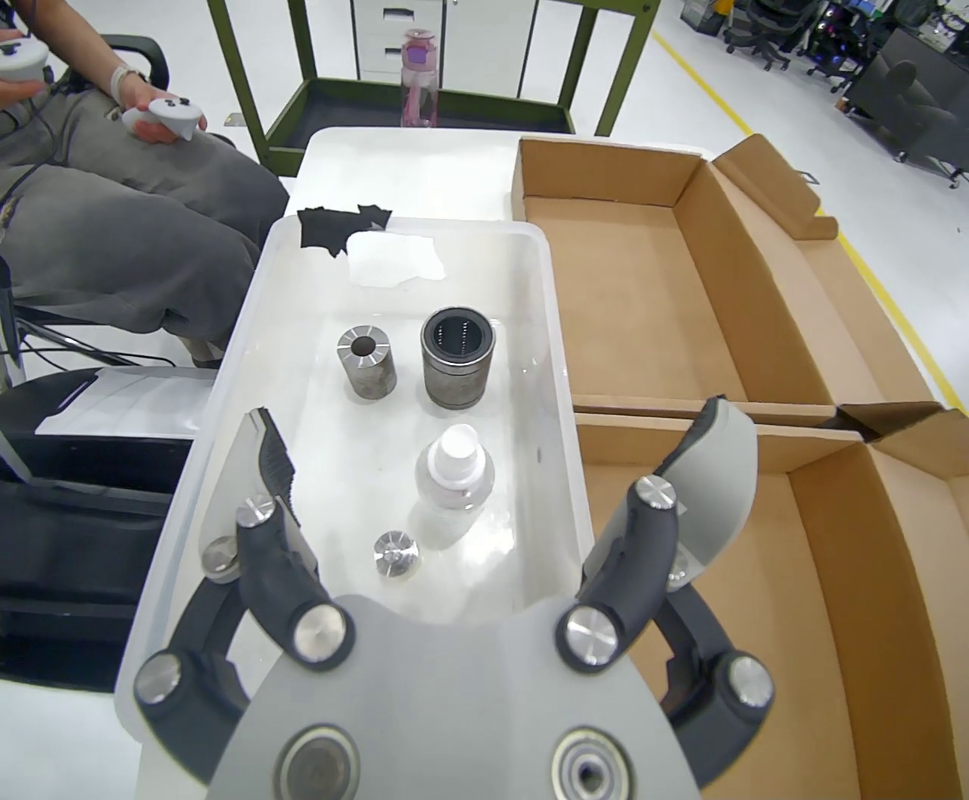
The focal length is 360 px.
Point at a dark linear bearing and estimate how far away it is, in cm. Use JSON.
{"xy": [458, 368], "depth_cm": 24.0}
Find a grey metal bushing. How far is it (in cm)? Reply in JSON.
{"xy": [365, 361], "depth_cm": 25.9}
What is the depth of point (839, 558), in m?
0.235
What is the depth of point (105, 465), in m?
0.534
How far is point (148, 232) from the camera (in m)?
0.426
